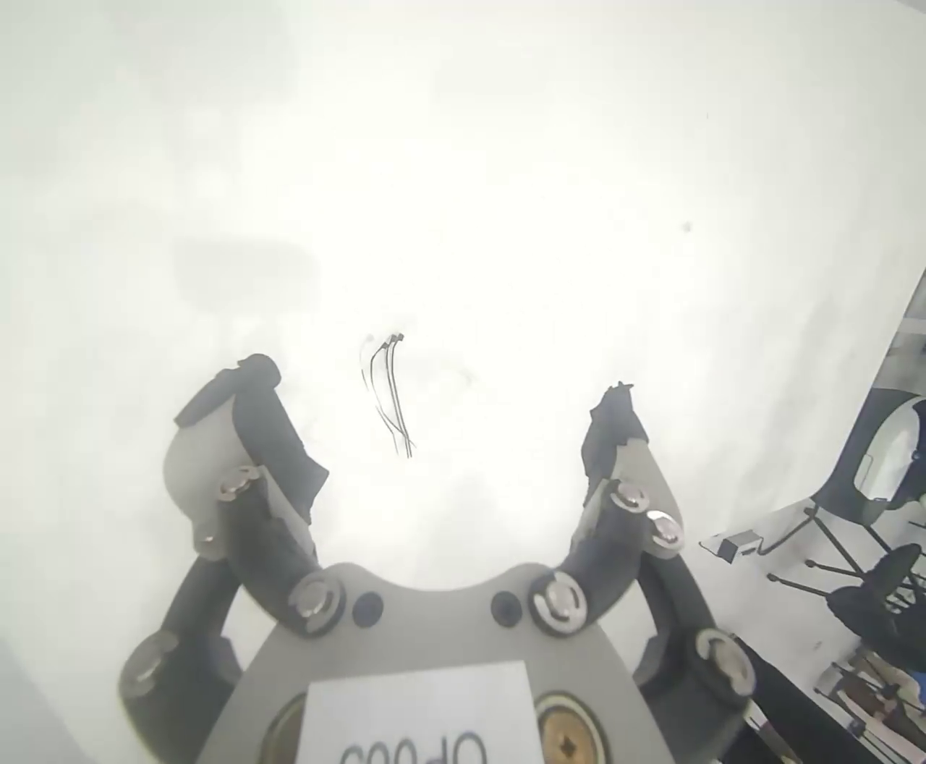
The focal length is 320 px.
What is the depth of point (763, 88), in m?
0.268
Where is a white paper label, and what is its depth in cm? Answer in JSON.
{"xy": [467, 715], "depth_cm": 4.7}
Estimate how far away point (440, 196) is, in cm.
21.4
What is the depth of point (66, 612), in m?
0.208
